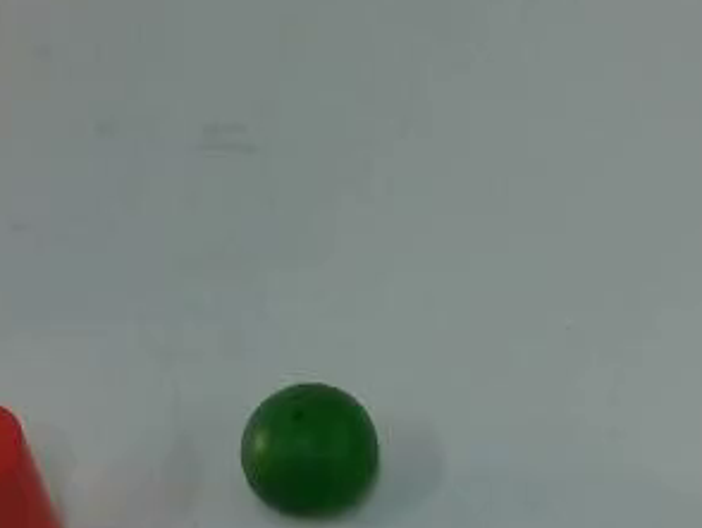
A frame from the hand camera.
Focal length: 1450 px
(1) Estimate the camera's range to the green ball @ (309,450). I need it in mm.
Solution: About 442mm
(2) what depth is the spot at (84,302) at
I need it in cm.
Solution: About 54.7cm
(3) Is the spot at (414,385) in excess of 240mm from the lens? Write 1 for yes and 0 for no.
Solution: 1
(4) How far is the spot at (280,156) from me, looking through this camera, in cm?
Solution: About 59.4cm
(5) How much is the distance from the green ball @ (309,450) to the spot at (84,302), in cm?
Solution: About 14.2cm
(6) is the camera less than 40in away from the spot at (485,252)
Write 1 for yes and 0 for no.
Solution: 1
